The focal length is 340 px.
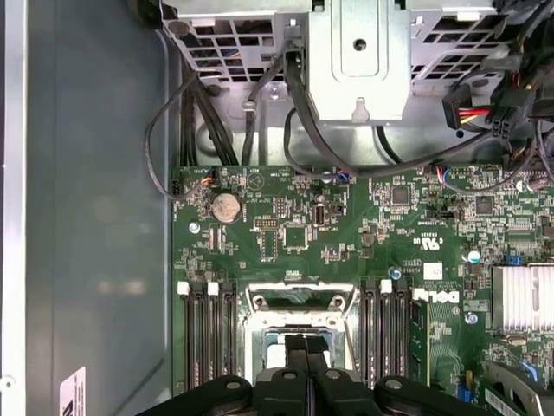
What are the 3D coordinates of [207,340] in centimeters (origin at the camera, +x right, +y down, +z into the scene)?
(-4.9, 9.1, 24.2)

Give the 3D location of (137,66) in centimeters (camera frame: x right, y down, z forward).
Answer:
(-8.1, -8.4, 19.6)

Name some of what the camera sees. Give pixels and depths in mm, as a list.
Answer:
- green motherboard [286, 209]: 243 mm

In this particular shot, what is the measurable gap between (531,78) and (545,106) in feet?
0.087

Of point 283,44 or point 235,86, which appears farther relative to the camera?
point 235,86

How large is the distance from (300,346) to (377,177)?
13.3 centimetres

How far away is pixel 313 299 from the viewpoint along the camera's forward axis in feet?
0.794

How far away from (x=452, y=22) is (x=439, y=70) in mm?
61

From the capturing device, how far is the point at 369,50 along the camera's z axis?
0.528 feet

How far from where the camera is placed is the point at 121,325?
7.02 inches

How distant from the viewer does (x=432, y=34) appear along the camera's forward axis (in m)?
0.184

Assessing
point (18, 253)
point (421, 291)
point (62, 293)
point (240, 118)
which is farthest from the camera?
point (240, 118)

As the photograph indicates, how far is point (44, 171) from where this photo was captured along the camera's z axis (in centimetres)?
11.5

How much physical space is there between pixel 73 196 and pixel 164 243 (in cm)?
10.4

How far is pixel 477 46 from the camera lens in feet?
0.650

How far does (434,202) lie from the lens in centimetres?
23.9

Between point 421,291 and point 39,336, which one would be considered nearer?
point 39,336

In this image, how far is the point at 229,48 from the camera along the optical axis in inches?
7.89
